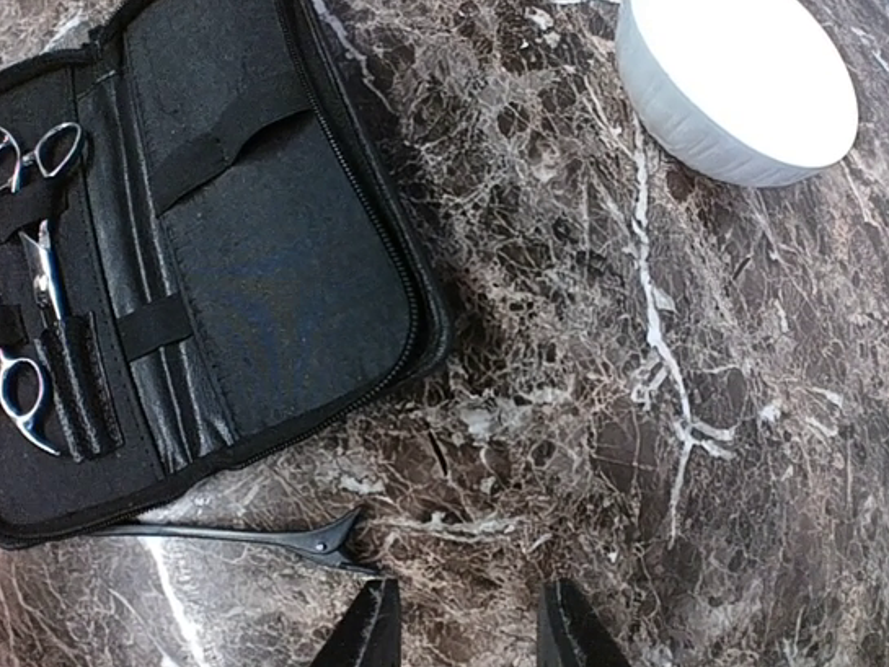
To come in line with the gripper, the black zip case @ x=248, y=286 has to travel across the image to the right.
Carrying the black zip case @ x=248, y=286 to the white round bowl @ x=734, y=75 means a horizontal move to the right in the frame.
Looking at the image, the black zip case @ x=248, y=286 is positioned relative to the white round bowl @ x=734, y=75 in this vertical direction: down.
